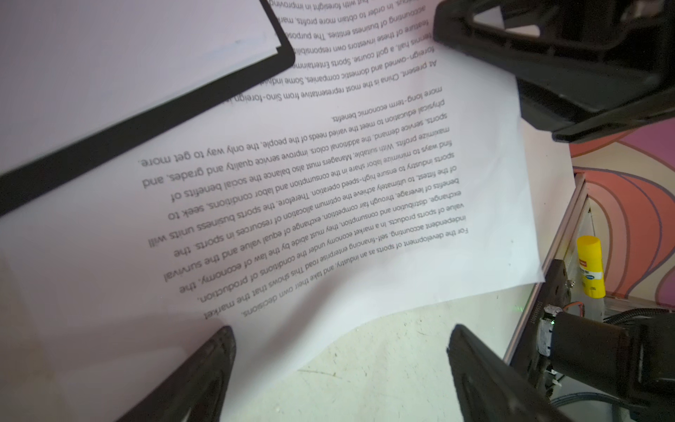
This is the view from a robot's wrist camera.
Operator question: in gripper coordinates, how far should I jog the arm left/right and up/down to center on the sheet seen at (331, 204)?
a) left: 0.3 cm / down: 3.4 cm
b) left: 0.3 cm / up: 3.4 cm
b) left: 0.3 cm / up: 3.4 cm
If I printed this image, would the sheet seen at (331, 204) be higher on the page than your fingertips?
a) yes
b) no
a) yes
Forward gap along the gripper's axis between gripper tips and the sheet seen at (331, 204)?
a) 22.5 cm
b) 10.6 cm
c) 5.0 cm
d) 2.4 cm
c) 5.0 cm
